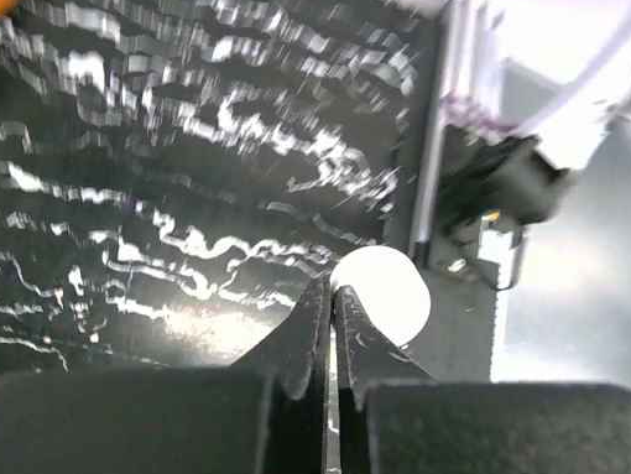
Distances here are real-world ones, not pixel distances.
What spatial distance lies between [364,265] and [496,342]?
1.586 ft

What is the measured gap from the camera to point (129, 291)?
45.3 cm

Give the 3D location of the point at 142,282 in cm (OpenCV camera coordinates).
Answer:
(-16.0, 4.2, 45.8)

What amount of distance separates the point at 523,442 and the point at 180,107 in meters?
0.519

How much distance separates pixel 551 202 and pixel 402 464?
48.2 centimetres

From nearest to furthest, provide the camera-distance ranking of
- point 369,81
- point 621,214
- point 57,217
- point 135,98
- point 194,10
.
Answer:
point 57,217, point 135,98, point 194,10, point 369,81, point 621,214

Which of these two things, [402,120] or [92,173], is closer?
[92,173]

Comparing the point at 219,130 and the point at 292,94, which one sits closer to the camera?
the point at 219,130

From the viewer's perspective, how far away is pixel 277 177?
0.525 meters

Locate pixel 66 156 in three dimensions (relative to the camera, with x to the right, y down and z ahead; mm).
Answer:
(-233, -75, 461)

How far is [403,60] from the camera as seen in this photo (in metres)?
0.620

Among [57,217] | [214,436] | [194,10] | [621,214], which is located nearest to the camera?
[214,436]

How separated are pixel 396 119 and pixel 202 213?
26.8 centimetres

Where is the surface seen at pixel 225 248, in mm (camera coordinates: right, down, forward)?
(-89, 11, 491)

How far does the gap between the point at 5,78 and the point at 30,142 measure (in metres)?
0.066

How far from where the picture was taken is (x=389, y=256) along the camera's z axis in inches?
5.74

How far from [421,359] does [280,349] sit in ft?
1.531

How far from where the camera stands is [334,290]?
14.3 centimetres

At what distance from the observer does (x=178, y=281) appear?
469 millimetres

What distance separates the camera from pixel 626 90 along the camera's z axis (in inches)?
16.98

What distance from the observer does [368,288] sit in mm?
145

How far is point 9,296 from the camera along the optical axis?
0.421 m

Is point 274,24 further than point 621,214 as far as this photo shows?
No
